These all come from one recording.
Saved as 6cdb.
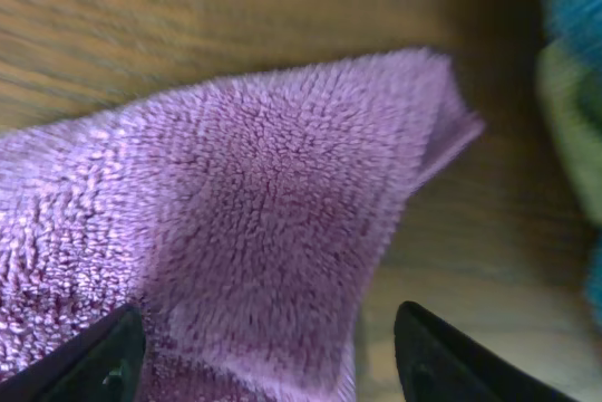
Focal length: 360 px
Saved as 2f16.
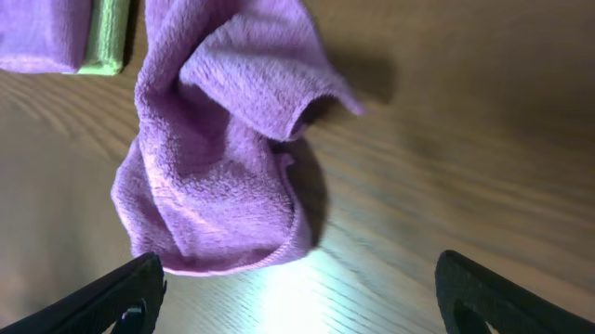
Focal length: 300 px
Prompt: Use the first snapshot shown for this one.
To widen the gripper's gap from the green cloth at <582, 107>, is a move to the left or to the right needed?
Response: left

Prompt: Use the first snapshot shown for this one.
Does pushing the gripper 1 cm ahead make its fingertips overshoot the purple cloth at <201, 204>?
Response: no

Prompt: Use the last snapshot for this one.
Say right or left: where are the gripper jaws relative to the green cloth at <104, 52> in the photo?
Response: right

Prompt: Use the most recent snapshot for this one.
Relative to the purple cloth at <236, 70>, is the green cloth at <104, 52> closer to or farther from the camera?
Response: farther

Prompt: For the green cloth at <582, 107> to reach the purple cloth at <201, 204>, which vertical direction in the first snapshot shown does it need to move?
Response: down

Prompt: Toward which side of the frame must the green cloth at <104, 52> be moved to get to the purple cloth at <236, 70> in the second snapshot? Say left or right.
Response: right

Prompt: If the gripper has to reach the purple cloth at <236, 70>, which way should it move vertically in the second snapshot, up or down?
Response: up

